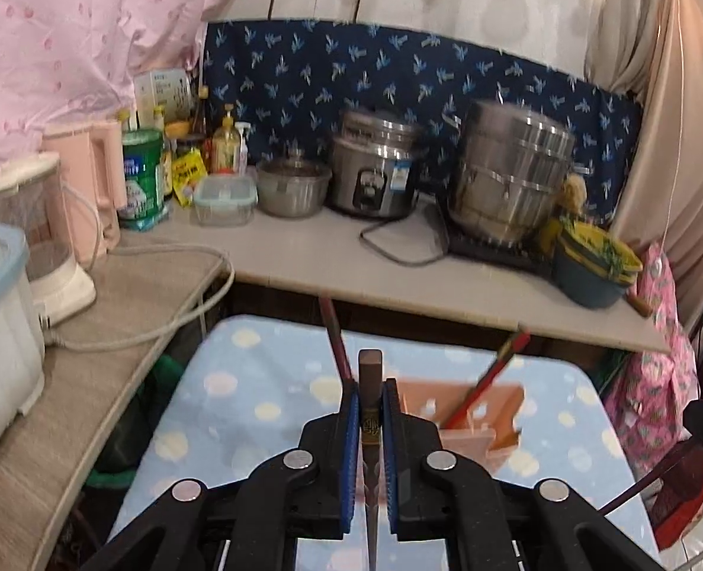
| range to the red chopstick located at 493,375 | 32.8 centimeters |
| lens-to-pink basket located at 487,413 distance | 36.8 centimeters |
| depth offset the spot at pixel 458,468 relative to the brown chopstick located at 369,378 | -3.8 centimeters |
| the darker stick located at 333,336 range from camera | 29.2 centimeters |
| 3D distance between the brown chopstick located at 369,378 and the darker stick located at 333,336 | 18.3 centimeters |
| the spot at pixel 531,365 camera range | 59.5 centimeters |
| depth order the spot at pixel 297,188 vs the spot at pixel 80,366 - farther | The spot at pixel 297,188 |
